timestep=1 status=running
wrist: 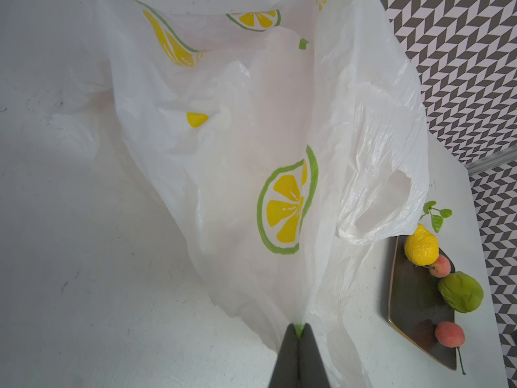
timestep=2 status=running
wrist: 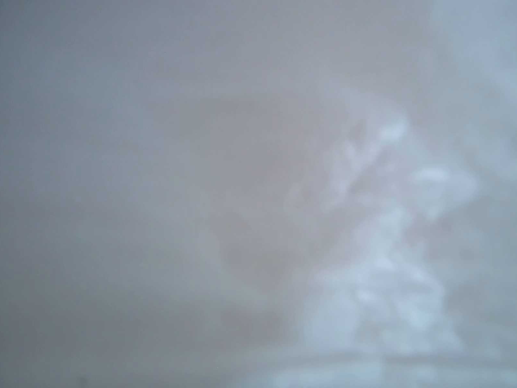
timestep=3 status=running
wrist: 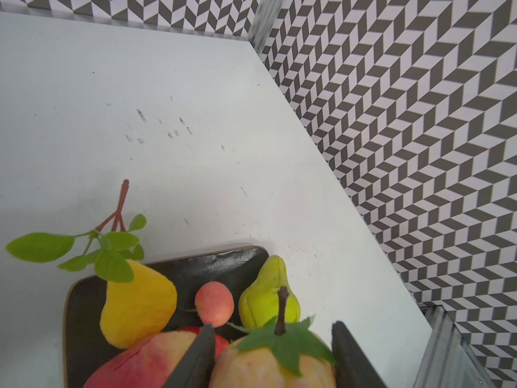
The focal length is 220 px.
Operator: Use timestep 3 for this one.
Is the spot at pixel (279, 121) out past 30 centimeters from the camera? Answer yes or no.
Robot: Yes.
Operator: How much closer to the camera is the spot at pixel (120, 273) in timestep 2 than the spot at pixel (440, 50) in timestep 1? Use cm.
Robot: 35.0
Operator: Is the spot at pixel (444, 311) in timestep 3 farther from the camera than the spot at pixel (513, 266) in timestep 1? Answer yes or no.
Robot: No.
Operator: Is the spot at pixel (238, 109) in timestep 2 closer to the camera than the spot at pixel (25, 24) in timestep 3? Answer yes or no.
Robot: Yes.
